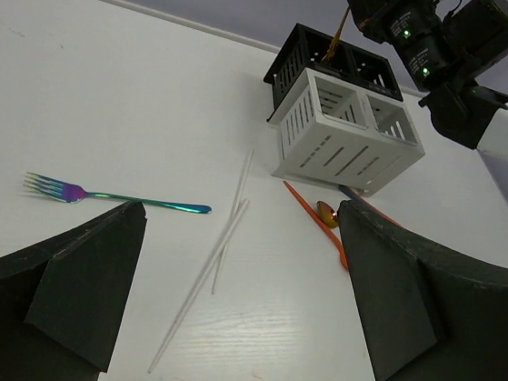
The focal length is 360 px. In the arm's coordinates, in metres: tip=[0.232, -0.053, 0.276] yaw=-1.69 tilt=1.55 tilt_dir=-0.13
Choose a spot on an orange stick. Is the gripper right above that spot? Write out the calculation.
Orange stick: pixel (302, 201)
Spot straight below the gripper: (139, 339)
Gap right in the picture ≈ 0.200 m
Gap up in the picture ≈ 0.205 m
Picture right, in the arm's axes = (cos(yaw), sin(yaw)) = (cos(-1.69), sin(-1.69)) = (-0.119, -0.993)
Picture up, in the arm's axes = (-sin(yaw), cos(yaw)) = (0.993, -0.119)
Move = gap right × picture right + gap up × picture up = 0.200 × (-0.119, -0.993) + 0.205 × (0.993, -0.119) = (0.180, -0.223) m
Target = tip + move = (0.232, -0.053) + (0.180, -0.223) = (0.412, -0.276) m
Length of the move = √(0.180² + (-0.223)²) = 0.287 m
Lined up (within 0.02 m)? 0.287 ≥ 0.02, so no
